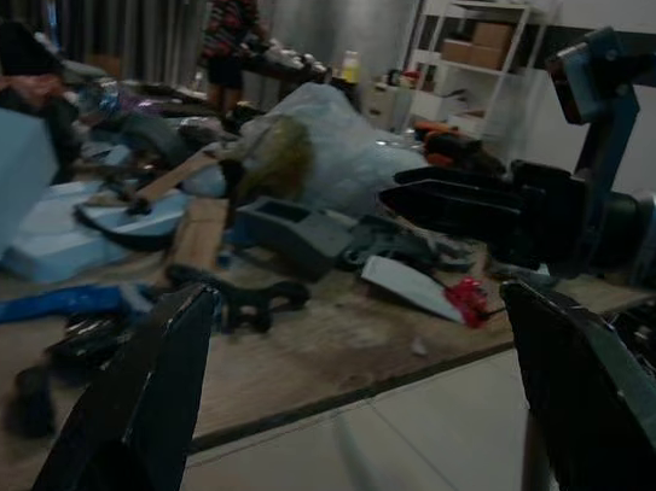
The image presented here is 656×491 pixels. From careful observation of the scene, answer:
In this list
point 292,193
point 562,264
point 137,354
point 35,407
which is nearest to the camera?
point 137,354

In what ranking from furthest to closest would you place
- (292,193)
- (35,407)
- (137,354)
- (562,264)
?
(292,193) → (562,264) → (35,407) → (137,354)

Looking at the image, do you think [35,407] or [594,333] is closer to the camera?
[594,333]

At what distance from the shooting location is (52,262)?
330 millimetres

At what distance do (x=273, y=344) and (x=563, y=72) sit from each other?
0.733 ft

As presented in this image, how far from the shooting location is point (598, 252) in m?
0.274

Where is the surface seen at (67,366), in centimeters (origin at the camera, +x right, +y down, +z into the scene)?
(-13.3, 6.1, 24.8)

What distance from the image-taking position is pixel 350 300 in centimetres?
38.4

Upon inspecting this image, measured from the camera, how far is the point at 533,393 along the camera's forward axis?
94 mm

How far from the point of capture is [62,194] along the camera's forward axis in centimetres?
41.4

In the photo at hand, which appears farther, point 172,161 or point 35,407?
point 172,161

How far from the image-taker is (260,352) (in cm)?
29.7

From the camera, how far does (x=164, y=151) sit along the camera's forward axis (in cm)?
56.2

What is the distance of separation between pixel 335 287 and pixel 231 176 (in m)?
0.189

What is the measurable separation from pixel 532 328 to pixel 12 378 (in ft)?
0.781

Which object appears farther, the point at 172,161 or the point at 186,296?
the point at 172,161

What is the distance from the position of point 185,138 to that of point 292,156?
20.1 cm

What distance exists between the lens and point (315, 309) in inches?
14.21

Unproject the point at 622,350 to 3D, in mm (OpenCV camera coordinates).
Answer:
(46, 16, 77)

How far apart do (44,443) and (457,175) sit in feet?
0.799

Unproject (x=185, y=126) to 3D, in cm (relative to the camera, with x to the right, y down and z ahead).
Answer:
(-18.6, -15.7, 63.5)

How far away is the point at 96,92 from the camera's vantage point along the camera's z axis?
59.3 cm

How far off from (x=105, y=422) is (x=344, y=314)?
0.993 ft
